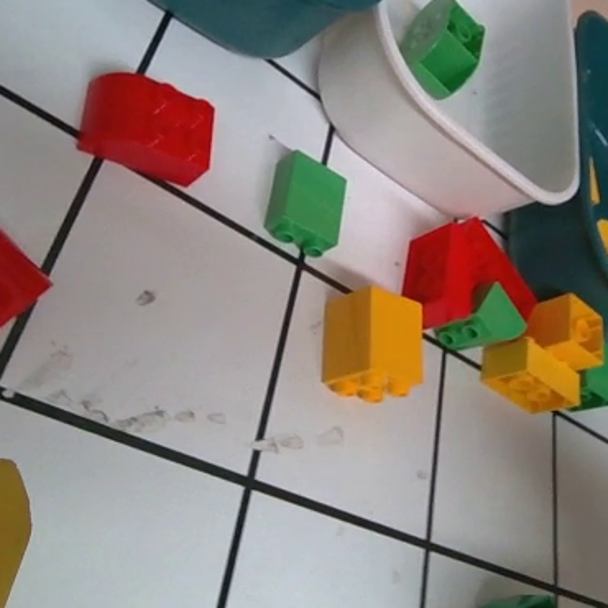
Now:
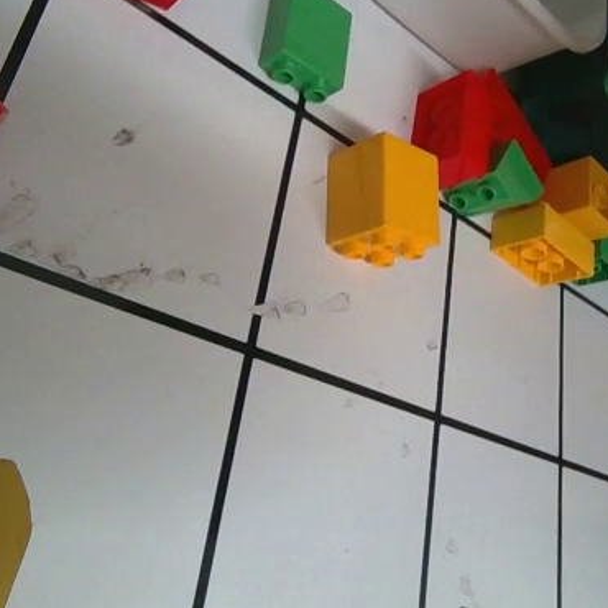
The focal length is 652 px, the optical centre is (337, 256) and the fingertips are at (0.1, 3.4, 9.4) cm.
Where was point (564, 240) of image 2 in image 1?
[548, 373]
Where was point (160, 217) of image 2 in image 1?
[174, 366]
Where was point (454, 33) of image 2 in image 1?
[440, 188]
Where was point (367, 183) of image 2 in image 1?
[356, 331]
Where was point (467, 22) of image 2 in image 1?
[450, 179]
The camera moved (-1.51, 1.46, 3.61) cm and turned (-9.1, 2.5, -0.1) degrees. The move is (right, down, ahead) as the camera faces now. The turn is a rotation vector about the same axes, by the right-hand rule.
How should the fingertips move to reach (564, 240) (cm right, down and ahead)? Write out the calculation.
Same point in image 1: (548, 373)
Lens distortion: small
Corrected for the turn = (548, 373) rotated by (9.1, -2.5, 0.1) degrees = (514, 268)
Disparity in x = 514 - 564 = -50 px
Pixels from centre = 514 - 337 = 177 px
Depth = (focal length * move right - pixels from centre * move ahead) / disparity = (652 * (-1.51) - 177 * 3.61) / (-50) = (-984.52 - 638.97) / (-50) = -1623.49 / (-50) = 32.5 cm
Right of the camera = (x - centre x) * depth / focal length = (564 - 337) * 32.5 / 652 = 11.3 cm
Down from the camera = (y - centre y) * depth / focal length = (240 - 256) * 32.5 / 652 = -0.8 cm
Offset = (right, down, depth) - fingertips = (11.3, -0.8, 32.5) - (0.1, 3.4, 9.4) = (11.2, -4.2, 23.1) cm
Between the fingers? no
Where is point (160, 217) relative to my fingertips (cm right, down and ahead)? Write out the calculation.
Same point in image 1: (174, 366)
Lens distortion: small
Corrected for the turn = (174, 366) rotated by (9.1, -2.5, 0.1) degrees = (146, 262)
Disparity in y = 262 - 217 = 45 px
Pixels from centre = 262 - 256 = 6 px
Depth = (focal length * move down - pixels from centre * move ahead) / disparity = (652 * 1.46 - 6 * 3.61) / 45 = (951.92 - 21.66) / 45 = 930.26 / 45 = 20.7 cm
Right of the camera = (x - centre x) * depth / focal length = (160 - 337) * 20.7 / 652 = -5.6 cm
Down from the camera = (y - centre y) * depth / focal length = (217 - 256) * 20.7 / 652 = -1.2 cm
Offset = (right, down, depth) - fingertips = (-5.6, -1.2, 20.7) - (0.1, 3.4, 9.4) = (-5.7, -4.6, 11.3) cm
Between the fingers? no
